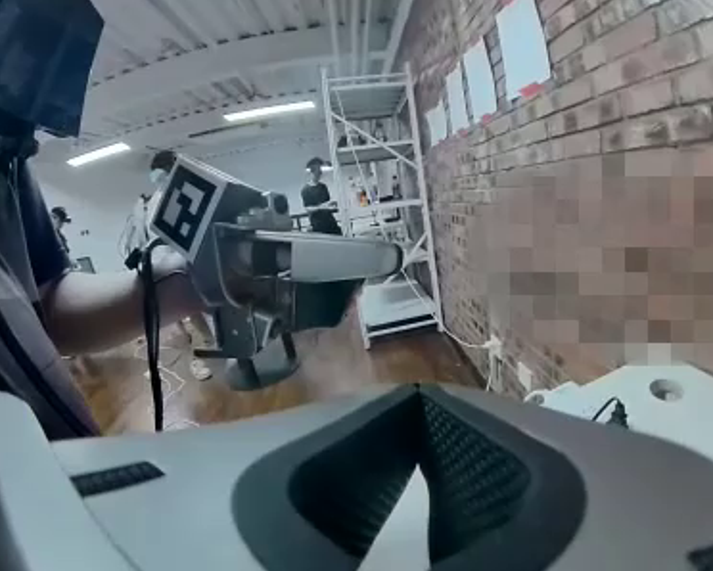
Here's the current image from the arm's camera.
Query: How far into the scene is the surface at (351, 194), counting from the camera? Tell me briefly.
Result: Roughly 1.98 meters.
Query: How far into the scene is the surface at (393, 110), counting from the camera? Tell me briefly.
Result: Roughly 2.19 meters.
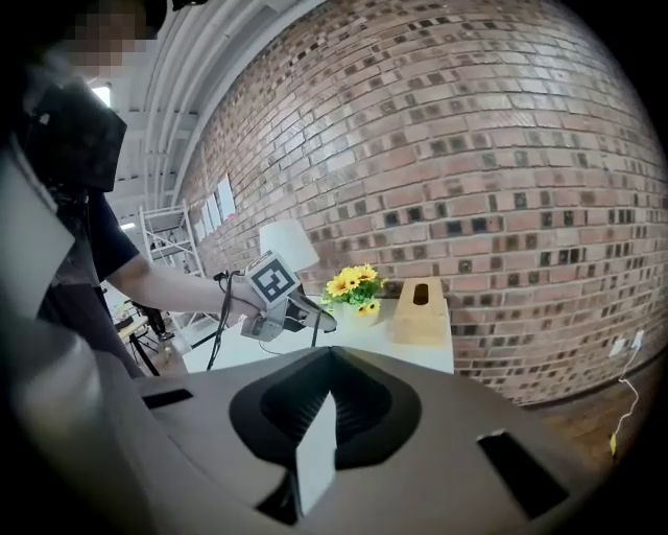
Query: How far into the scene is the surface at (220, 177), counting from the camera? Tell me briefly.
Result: Roughly 0.94 meters.
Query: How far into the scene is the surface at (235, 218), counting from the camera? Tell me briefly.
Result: Roughly 0.97 meters.
